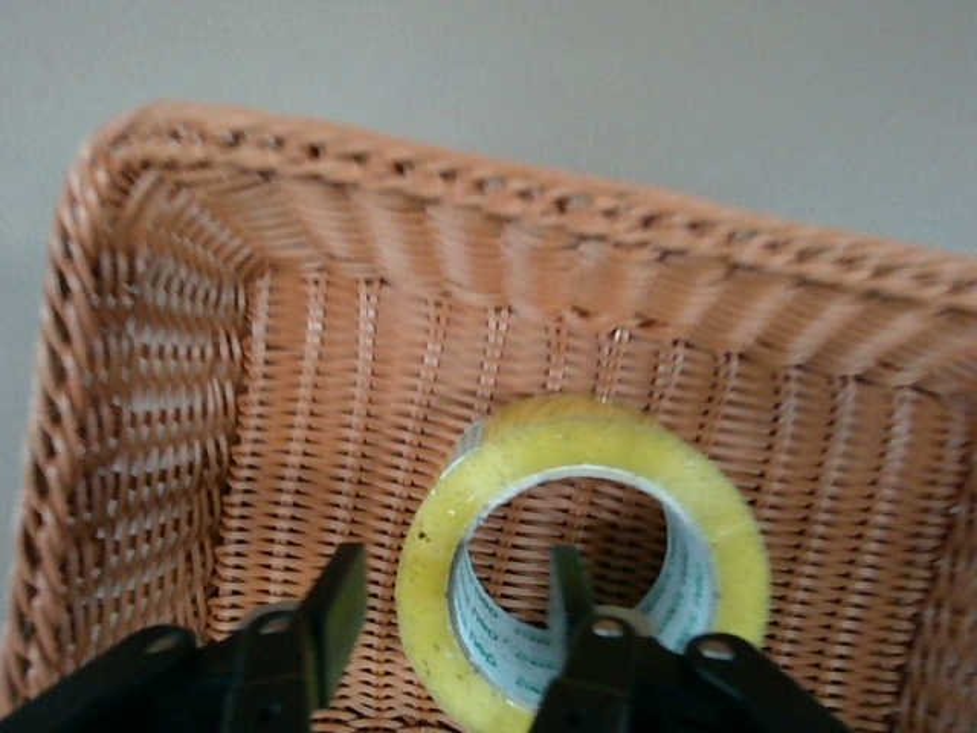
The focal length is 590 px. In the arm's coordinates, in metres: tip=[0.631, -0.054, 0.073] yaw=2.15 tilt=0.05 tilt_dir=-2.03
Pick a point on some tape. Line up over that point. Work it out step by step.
Tape: at (486, 665)
Going straight down, the gripper lands at: (460, 577)
Gap right in the image ~ 0.007 m
Gap up in the image ~ -0.032 m
Image right, in the arm's axes = (cos(yaw), sin(yaw)) = (cos(2.15), sin(2.15)) = (-0.547, 0.837)
Image up, in the arm's axes = (-sin(yaw), cos(yaw)) = (-0.837, -0.547)
Move = gap right * image right + gap up * image up = 0.007 * (-0.547, 0.837) + (-0.032) * (-0.837, -0.547) = (0.023, 0.023) m
Target = tip + move = (0.631, -0.054) + (0.023, 0.023) = (0.654, -0.031) m
Distance to move = sqrt(0.023**2 + 0.023**2) = 0.033 m
Lined up already (within 0.02 m)? 0.033 >= 0.02, so no
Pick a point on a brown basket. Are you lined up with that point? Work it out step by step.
Brown basket: at (290, 304)
Going straight down, the gripper lands at: (460, 577)
Gap right in the image ~ -0.066 m
Gap up in the image ~ 0.087 m
Image right, in the arm's axes = (cos(yaw), sin(yaw)) = (cos(2.15), sin(2.15)) = (-0.547, 0.837)
Image up, in the arm's axes = (-sin(yaw), cos(yaw)) = (-0.837, -0.547)
Move = gap right * image right + gap up * image up = -0.066 * (-0.547, 0.837) + 0.087 * (-0.837, -0.547) = (-0.037, -0.103) m
Target = tip + move = (0.631, -0.054) + (-0.037, -0.103) = (0.594, -0.157) m
Distance to move = sqrt((-0.037)**2 + (-0.103)**2) = 0.109 m
Lined up (within 0.02 m)? 0.109 >= 0.02, so no
